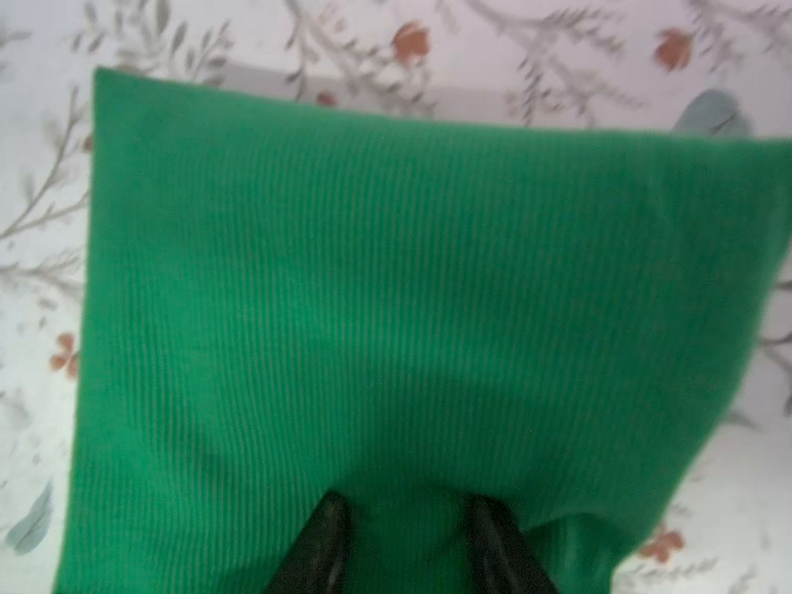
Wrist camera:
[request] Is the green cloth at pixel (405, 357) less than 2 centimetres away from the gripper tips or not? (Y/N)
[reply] N
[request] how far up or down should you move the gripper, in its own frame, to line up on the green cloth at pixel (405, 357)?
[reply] 4.2 centimetres up
